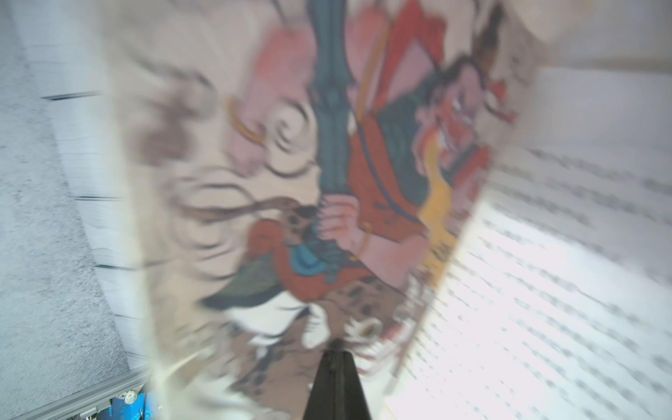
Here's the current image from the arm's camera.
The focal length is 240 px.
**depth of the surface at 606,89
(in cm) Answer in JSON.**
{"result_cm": 8.9}

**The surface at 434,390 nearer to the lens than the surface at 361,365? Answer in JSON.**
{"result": false}

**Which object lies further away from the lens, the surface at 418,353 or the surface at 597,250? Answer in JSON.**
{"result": "surface at 418,353"}

